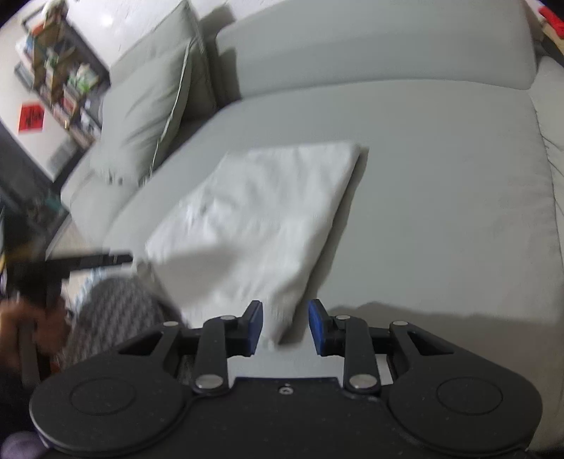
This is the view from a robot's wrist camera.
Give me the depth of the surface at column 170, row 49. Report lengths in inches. 24.3 in
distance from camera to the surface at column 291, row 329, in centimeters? 19.9 cm
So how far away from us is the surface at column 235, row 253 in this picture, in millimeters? 273 mm
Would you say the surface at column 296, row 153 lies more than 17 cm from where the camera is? yes
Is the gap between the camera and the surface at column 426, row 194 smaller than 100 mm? no
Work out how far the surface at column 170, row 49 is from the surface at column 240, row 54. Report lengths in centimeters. 25.7 cm
